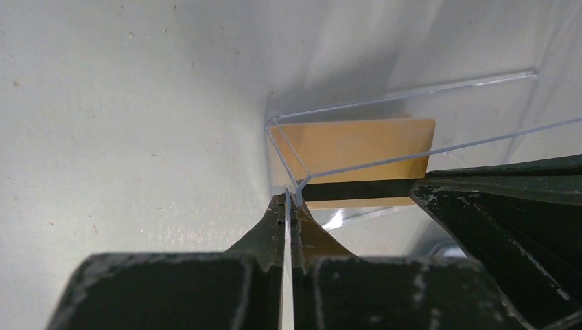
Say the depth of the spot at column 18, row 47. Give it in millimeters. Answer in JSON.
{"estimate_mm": 112}
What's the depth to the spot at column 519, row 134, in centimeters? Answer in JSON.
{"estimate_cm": 22.7}
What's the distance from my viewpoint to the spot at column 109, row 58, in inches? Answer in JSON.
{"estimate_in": 4.8}
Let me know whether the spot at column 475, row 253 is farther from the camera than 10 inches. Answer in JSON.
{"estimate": false}
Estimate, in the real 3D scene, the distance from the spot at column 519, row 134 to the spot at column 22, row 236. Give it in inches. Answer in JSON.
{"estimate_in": 12.9}
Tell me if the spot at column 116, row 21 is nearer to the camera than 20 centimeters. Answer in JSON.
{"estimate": true}
